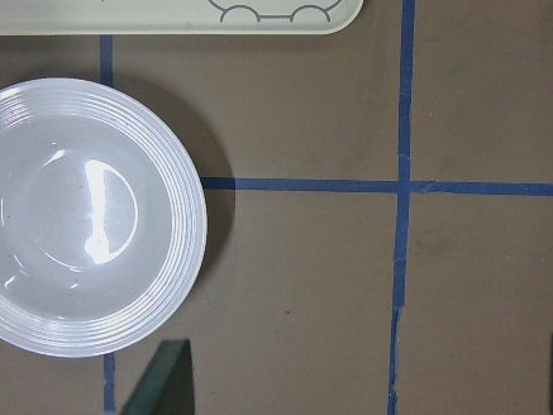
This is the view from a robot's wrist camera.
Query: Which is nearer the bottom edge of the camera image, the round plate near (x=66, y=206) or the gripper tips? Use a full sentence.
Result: The gripper tips are closer to the bottom edge than the round plate near (x=66, y=206).
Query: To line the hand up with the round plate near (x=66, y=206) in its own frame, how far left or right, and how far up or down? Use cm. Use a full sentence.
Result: The gripper should go 22.7 centimeters to the left and 3.0 centimeters down.
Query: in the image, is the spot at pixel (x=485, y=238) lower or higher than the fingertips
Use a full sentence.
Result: The spot at pixel (x=485, y=238) is higher in the image.
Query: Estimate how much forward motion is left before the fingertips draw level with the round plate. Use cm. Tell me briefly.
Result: About 32.5 centimeters.
